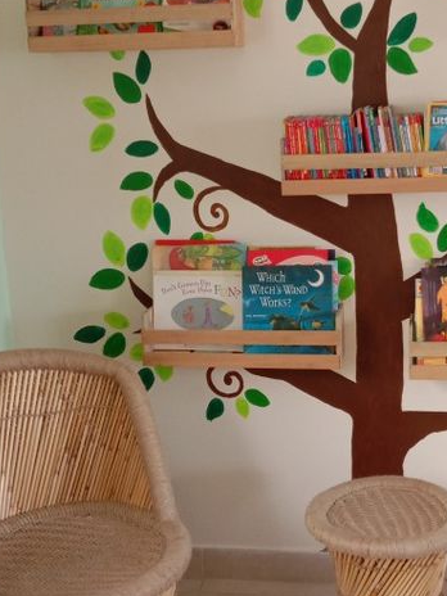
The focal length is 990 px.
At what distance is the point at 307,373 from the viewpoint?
275cm

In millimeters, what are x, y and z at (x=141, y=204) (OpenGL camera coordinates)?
(-223, 257, -2748)

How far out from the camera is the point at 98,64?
2.68m

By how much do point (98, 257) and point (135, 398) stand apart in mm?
497

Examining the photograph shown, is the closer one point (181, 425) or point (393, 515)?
point (393, 515)

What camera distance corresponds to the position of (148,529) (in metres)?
2.39

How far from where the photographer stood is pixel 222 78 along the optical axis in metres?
2.62

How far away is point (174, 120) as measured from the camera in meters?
2.68

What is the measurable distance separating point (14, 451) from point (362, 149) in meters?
1.16

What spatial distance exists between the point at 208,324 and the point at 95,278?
1.20ft

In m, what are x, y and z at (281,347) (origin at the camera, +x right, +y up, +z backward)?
(0.16, -0.13, -2.67)

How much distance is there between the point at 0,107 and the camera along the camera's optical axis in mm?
2761

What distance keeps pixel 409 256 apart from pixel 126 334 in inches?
32.6

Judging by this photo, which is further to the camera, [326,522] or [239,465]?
[239,465]

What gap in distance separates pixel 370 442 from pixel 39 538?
3.07 feet

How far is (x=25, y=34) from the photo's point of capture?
8.85 ft

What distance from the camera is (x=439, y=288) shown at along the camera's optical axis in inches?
100

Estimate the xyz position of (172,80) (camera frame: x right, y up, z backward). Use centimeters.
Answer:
(-13, 58, -265)

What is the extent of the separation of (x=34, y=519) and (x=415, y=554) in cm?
94

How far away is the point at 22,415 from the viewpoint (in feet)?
8.32
